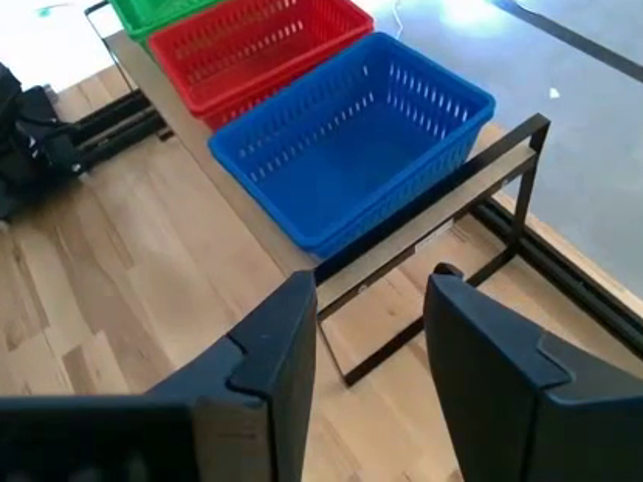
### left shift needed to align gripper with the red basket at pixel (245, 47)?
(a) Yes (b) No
a

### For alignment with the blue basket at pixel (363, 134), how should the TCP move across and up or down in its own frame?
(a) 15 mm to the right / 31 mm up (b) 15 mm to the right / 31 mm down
b

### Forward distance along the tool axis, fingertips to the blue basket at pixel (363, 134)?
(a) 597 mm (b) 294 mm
b

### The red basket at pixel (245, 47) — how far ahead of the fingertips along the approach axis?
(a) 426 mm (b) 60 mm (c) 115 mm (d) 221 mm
a

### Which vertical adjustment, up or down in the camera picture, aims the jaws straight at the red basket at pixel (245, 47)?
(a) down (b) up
b

